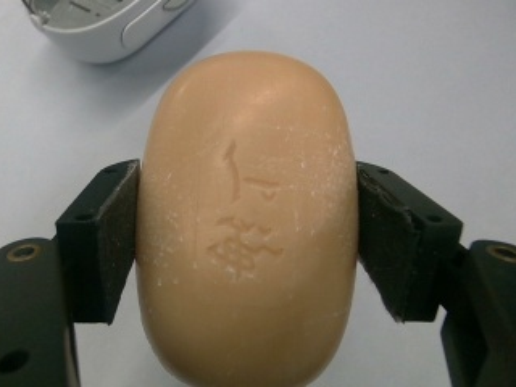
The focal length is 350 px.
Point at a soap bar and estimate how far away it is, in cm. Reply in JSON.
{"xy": [247, 233], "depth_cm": 8.1}
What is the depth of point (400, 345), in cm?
17.6
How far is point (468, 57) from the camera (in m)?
0.234
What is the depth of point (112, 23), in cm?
19.2
